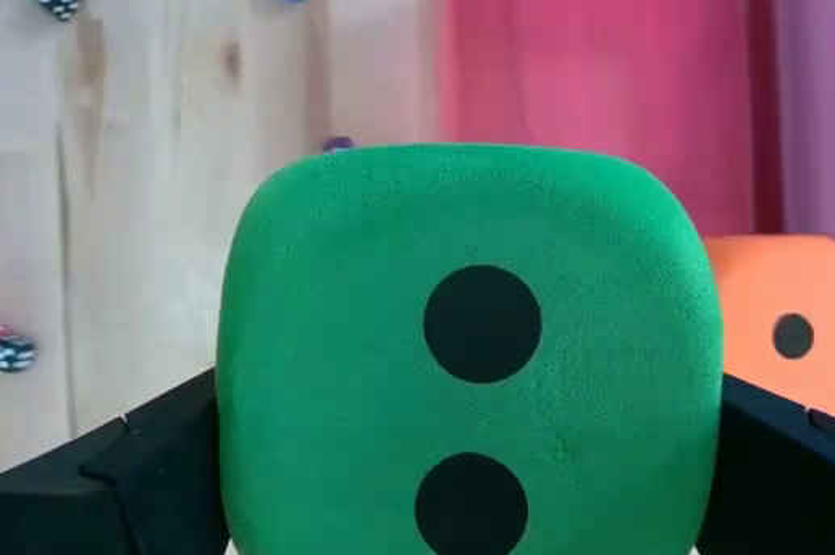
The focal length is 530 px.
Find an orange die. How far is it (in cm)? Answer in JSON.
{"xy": [801, 329], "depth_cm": 20.0}
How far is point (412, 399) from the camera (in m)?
0.07
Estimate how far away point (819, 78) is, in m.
0.25
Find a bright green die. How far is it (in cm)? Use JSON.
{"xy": [472, 355], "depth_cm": 7.5}
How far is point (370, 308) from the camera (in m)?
0.07
